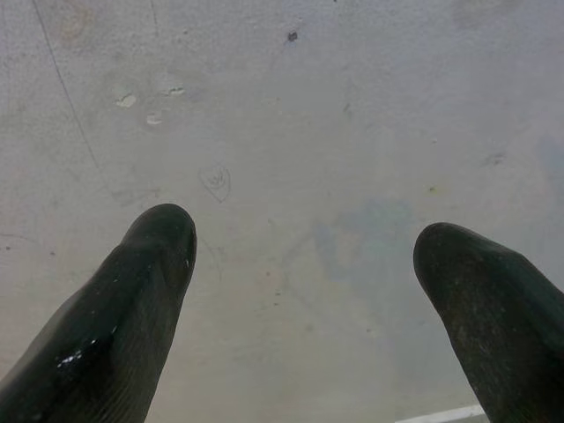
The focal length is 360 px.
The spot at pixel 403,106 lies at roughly 33.2 centimeters from the camera.
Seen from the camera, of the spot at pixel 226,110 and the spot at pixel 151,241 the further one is the spot at pixel 226,110.
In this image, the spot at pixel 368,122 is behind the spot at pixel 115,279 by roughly 27.1 centimeters.
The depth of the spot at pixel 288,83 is 30.8 centimeters.
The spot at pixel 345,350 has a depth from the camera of 54.5 centimeters.
